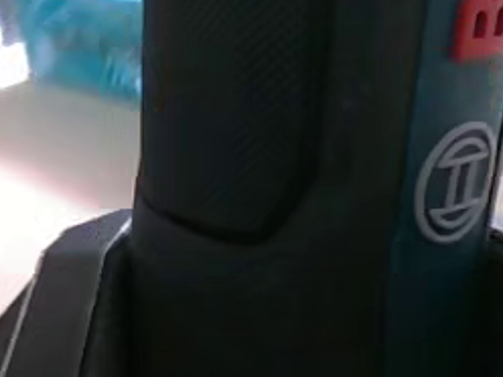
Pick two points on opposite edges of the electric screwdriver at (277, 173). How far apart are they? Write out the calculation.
Actual size ~ 3.3 cm
Edge pixels: (140, 168), (495, 182)
Size in pixels = sqrt((495 - 140)**2 + (182 - 168)**2) = 355 px
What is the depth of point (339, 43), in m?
0.062
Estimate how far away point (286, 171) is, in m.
0.066
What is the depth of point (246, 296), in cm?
7.1
